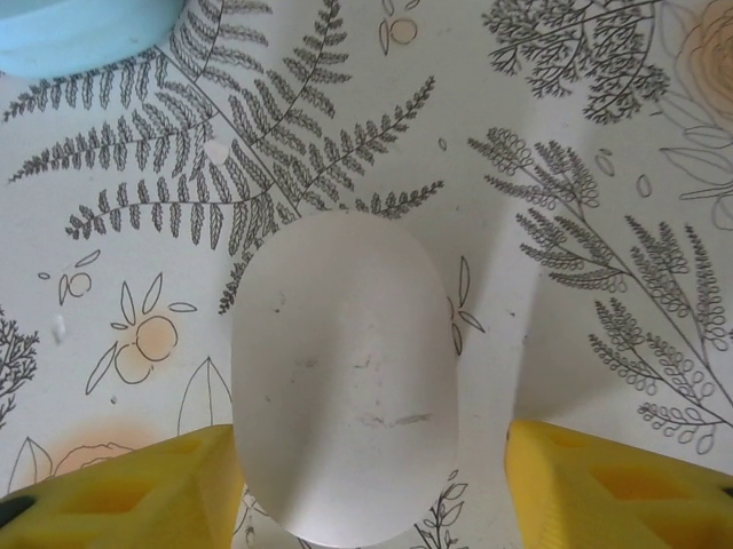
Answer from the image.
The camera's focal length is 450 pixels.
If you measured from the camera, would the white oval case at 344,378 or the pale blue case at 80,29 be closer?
white oval case
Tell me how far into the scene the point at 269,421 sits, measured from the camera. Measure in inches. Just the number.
3.2
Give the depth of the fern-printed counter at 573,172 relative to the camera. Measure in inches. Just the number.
4.3
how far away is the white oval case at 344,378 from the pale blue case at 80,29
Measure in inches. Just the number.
4.0
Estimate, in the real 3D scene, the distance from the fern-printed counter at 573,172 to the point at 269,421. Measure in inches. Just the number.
3.5
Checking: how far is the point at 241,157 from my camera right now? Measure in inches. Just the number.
4.5
